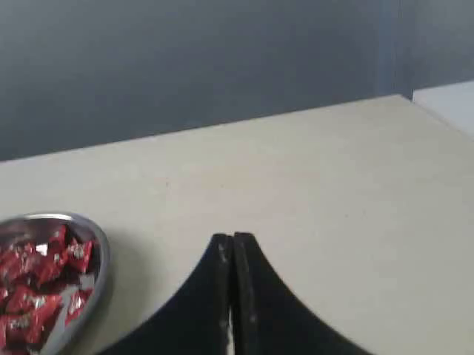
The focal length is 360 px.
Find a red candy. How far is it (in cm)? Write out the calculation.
Position in the image: (79, 297)
Edge pixels: (65, 324), (83, 290)
Apparent size = sqrt((83 - 65)^2 + (324 - 290)^2) = 38 px
Physical size: about 3.5 cm
Distance from the camera = focal length * physical size / apparent size = 360 * 3.5 / 38 = 33.2 cm
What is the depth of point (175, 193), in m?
0.490
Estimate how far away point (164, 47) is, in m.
0.751
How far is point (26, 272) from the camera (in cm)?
37.8
